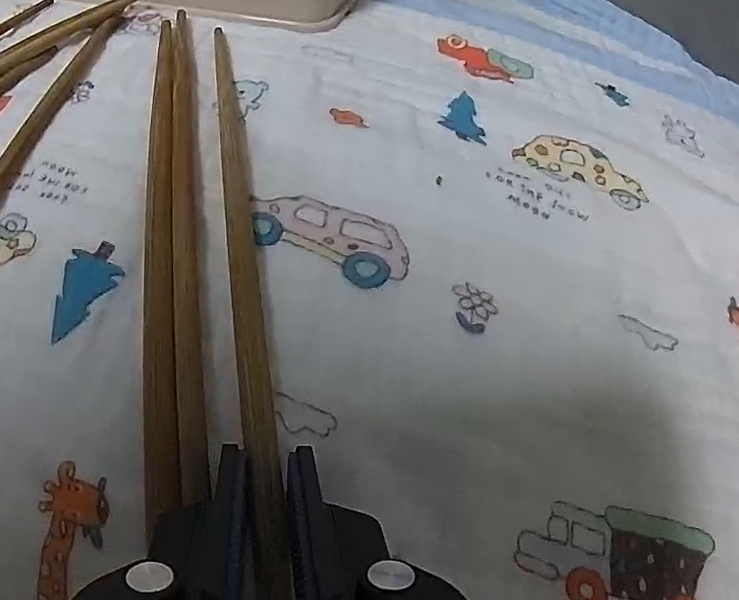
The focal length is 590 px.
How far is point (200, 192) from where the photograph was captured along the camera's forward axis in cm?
17.4

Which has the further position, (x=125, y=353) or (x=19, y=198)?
(x=19, y=198)

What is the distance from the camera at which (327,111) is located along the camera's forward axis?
0.210 m

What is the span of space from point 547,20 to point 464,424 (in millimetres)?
260

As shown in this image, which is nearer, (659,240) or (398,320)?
(398,320)

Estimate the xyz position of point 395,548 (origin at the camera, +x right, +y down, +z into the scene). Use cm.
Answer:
(0.7, 5.4, 12.0)

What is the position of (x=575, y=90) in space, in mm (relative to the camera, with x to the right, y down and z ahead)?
(99, -96, 252)

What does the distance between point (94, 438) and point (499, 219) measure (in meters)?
0.137

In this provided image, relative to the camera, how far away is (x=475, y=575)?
0.391 feet

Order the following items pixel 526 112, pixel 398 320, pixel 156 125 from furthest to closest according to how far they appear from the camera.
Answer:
pixel 526 112 → pixel 156 125 → pixel 398 320

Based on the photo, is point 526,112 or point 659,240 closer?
point 659,240

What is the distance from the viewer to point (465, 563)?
121 mm

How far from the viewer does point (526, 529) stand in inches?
5.01

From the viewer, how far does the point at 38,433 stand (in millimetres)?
120

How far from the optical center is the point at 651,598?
12.0cm

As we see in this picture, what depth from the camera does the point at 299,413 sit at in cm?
13.7

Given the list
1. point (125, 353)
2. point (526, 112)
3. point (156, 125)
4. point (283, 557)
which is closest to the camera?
point (283, 557)

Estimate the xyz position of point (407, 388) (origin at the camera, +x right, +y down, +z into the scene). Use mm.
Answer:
(10, 22, 146)

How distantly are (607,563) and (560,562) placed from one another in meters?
0.013

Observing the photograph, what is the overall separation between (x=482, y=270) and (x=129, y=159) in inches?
4.66

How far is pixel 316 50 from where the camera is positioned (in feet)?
0.784

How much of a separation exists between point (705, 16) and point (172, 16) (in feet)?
1.047
